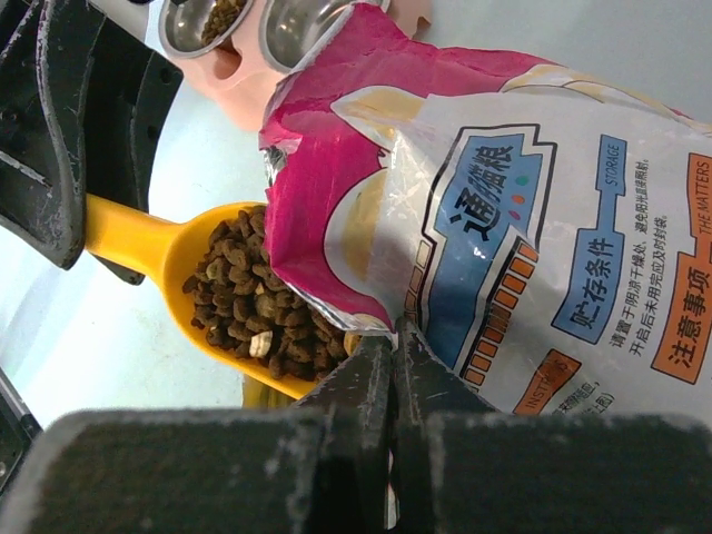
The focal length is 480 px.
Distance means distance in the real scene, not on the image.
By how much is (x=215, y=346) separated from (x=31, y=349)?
521mm

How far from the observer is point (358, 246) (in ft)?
0.422

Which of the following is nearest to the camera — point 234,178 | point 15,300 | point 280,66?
point 280,66

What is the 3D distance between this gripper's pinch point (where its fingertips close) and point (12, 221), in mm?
164

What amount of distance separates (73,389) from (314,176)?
1.696ft

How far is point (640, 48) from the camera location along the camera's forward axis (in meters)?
0.326

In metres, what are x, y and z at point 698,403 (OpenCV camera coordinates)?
(0.085, 0.034, 0.111)

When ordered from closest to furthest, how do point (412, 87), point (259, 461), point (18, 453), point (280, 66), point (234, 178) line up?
point (259, 461) → point (412, 87) → point (280, 66) → point (234, 178) → point (18, 453)

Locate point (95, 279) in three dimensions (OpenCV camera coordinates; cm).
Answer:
(-28.9, 1.4, 55.6)

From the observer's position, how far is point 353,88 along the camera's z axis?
139 millimetres

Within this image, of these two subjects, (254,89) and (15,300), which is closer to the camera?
(254,89)

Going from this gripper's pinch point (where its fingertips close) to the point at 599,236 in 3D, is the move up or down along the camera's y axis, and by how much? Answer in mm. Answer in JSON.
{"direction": "up", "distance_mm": 26}

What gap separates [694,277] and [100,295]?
565 millimetres

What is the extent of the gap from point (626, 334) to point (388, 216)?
0.066m

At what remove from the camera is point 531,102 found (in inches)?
5.21

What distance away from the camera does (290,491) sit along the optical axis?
32 mm

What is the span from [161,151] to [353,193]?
49.0 cm

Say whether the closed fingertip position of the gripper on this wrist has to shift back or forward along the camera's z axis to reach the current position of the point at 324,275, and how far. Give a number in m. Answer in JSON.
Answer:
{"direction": "back", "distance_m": 0.020}

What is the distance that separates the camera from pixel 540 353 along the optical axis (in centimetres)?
11.9

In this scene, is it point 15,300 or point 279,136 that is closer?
point 279,136

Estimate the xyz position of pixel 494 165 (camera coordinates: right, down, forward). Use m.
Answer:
(0.036, -0.026, 0.121)

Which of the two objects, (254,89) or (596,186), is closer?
(596,186)

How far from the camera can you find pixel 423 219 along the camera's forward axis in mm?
122

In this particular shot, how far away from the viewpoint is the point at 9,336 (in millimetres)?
607

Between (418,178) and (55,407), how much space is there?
0.561 metres

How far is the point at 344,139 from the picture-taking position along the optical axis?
12.7 centimetres

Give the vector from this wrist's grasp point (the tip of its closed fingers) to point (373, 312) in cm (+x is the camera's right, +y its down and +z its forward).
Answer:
(-0.7, -0.6, -2.1)
